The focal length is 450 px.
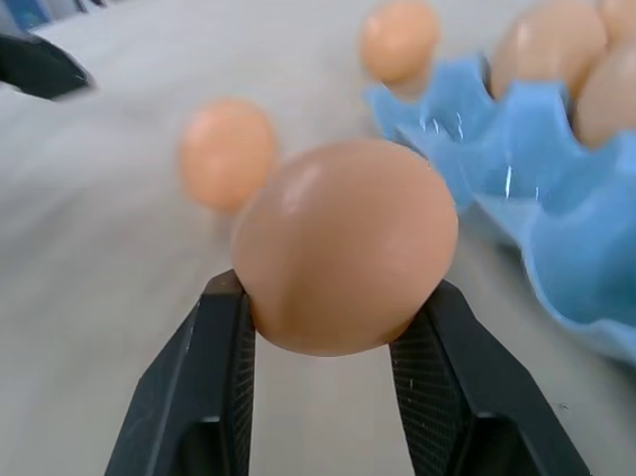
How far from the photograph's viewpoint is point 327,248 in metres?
0.07

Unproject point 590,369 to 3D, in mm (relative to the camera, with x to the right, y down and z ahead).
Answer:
(71, 34, 117)

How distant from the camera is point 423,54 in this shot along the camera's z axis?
9.67 inches

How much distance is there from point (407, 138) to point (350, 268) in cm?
10.0

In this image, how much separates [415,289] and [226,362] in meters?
0.03

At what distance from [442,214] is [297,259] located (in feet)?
0.08

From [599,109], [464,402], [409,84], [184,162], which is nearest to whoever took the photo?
[464,402]

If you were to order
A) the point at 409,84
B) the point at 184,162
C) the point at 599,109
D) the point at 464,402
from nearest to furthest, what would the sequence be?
the point at 464,402 < the point at 599,109 < the point at 184,162 < the point at 409,84

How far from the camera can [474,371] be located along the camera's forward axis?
62 mm

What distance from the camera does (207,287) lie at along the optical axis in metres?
0.08

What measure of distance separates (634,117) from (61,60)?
222 mm

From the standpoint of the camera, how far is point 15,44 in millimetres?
187

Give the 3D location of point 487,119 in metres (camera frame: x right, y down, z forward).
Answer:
(0.066, -0.046, 0.175)

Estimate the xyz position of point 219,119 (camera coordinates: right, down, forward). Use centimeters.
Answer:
(-4.1, -4.9, 18.2)

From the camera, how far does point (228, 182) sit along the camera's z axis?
0.18 metres

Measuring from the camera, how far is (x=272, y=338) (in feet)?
0.26

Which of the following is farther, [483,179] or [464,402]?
[483,179]

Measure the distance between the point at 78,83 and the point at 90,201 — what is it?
0.06 meters

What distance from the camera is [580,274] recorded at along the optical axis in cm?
12.2

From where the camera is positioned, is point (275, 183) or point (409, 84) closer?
point (275, 183)

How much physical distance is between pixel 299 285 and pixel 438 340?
0.075ft

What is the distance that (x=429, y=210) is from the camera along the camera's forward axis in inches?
2.90

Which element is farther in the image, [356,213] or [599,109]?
[599,109]
